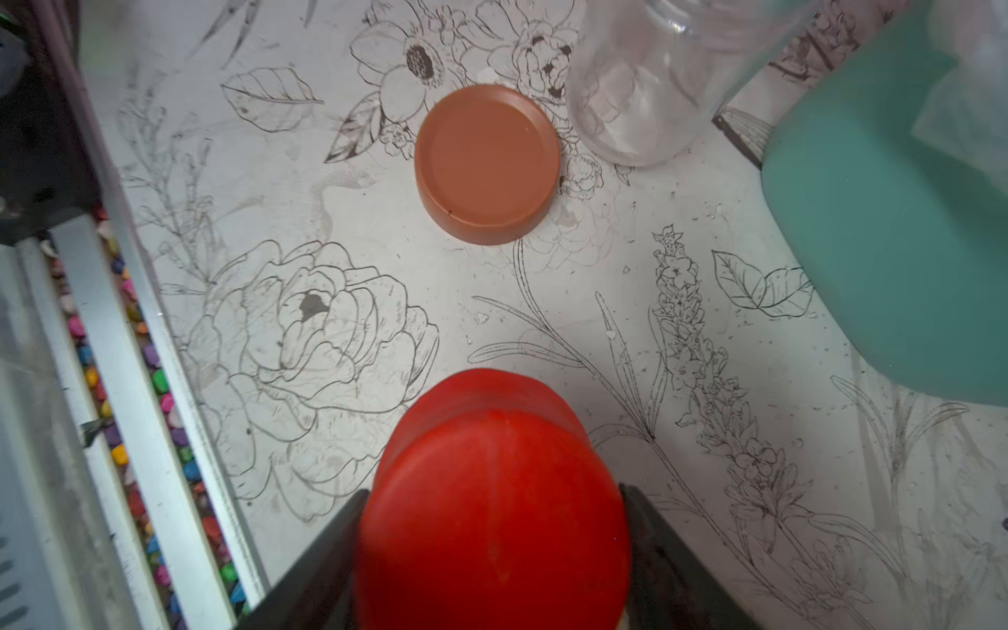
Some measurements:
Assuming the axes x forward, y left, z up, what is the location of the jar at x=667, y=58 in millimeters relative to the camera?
(139, -68, 92)
